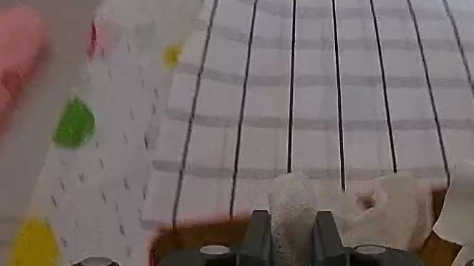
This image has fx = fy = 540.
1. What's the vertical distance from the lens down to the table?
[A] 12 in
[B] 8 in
A
